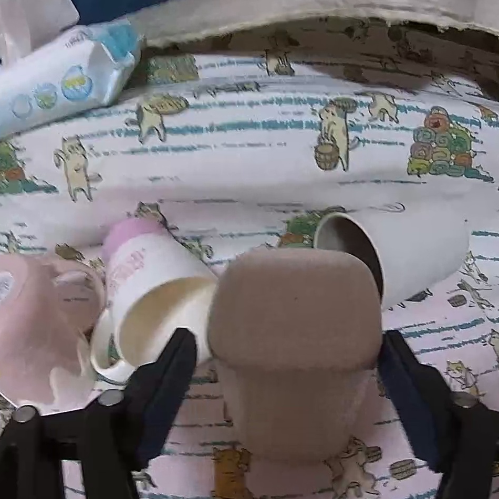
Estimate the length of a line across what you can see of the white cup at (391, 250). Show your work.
Physical size: about 6.4 cm
Edges: (387, 211), (398, 302)
Size in pixels = sqrt((398 - 387)^2 + (302 - 211)^2) = 92 px
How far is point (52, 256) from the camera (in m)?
0.240
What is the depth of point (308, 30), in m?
0.309
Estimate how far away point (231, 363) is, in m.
0.100
